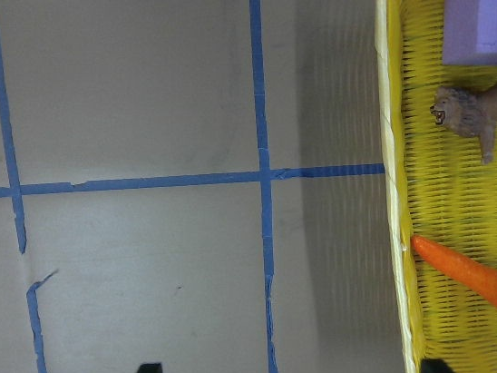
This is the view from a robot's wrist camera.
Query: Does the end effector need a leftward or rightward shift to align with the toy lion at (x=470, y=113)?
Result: Right, judging by the image.
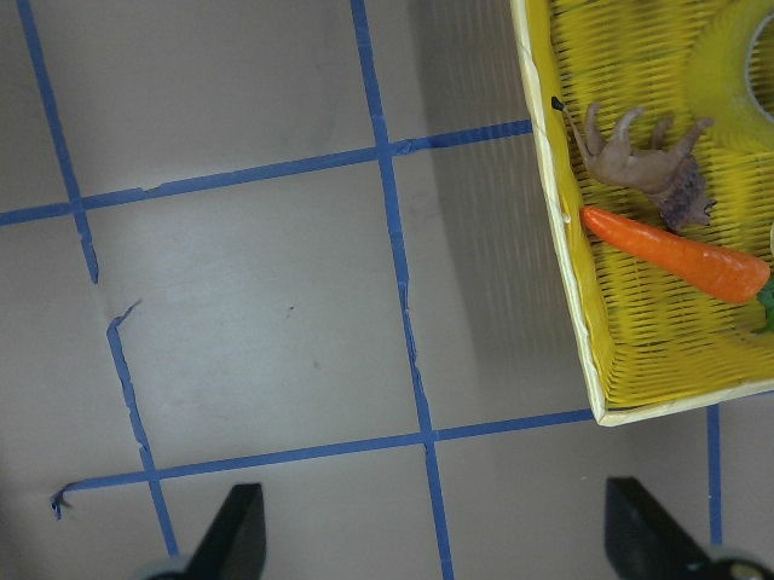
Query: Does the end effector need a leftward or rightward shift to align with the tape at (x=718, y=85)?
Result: Right, judging by the image.
